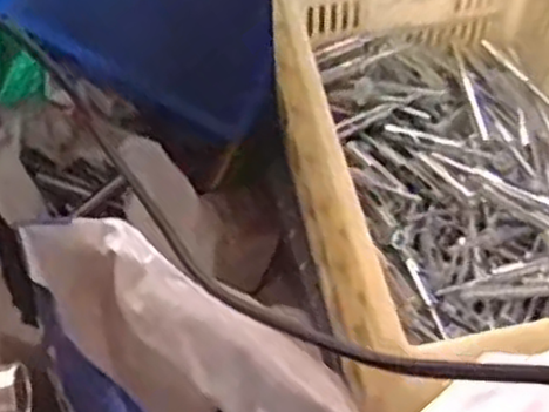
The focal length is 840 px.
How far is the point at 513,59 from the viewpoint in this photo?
966 millimetres

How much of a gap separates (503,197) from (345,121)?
195 mm

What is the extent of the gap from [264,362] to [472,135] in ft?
1.320

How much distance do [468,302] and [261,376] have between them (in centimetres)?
24.4

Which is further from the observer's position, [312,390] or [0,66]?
[0,66]

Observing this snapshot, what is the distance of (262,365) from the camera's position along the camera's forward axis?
0.631 meters

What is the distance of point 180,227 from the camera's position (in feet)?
3.200

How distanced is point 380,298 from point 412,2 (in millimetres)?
422

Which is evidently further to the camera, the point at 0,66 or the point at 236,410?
the point at 0,66

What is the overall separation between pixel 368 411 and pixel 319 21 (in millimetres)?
422

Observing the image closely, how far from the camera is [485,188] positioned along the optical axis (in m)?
0.841

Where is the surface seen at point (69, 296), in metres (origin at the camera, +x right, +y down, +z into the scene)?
(-0.180, 0.080, 0.746)

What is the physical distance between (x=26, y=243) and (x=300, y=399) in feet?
0.818

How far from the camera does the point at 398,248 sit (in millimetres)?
813

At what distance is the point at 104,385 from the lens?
63.3cm

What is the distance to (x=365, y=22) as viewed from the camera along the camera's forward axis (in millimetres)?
925

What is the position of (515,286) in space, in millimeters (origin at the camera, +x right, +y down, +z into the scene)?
(223, 75, 769)

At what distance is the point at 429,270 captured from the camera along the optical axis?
0.824 meters

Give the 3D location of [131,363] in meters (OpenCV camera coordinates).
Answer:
(-0.128, 0.141, 0.756)

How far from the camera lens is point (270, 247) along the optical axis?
1.087 metres
